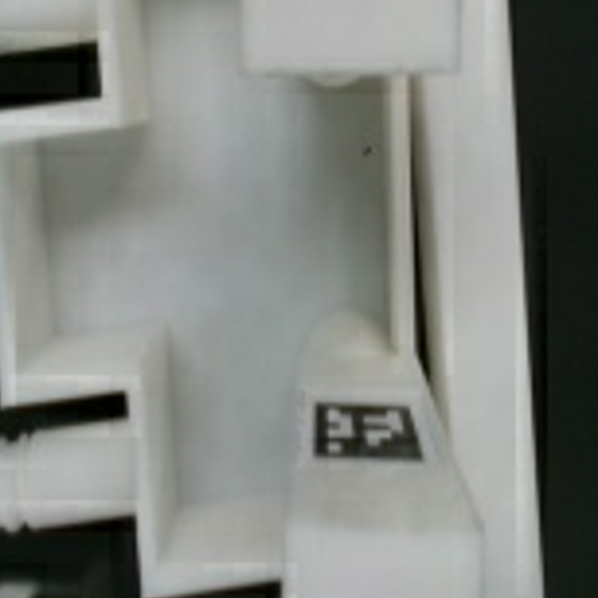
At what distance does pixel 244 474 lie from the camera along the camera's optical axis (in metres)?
0.183

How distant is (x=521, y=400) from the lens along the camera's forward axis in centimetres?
15.2

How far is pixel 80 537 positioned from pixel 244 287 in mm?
65

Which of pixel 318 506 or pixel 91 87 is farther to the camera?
pixel 91 87

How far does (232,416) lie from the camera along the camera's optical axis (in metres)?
0.182

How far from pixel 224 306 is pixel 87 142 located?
4.5 centimetres

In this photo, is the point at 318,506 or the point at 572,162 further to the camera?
the point at 572,162

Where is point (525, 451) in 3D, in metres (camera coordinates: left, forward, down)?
(-0.058, 0.154, 0.022)

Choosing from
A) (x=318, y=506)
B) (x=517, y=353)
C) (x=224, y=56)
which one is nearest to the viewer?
(x=318, y=506)

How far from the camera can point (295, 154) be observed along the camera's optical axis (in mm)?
174

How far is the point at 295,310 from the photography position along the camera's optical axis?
0.585 ft

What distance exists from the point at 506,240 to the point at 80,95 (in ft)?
0.380

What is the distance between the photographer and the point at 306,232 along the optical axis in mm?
176

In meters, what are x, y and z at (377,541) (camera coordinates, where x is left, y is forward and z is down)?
(-0.012, 0.093, 0.021)

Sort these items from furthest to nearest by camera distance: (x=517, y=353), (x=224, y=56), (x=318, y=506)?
(x=224, y=56) → (x=517, y=353) → (x=318, y=506)

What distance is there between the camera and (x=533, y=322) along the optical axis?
177 mm

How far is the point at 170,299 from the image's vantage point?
0.179 meters

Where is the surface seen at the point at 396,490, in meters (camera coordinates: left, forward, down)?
(-0.016, 0.102, 0.018)

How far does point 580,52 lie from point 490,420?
0.065 metres

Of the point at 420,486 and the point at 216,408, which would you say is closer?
the point at 420,486

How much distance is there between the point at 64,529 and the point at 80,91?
72 mm

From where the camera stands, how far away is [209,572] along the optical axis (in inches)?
6.21

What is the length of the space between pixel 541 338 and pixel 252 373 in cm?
8.5
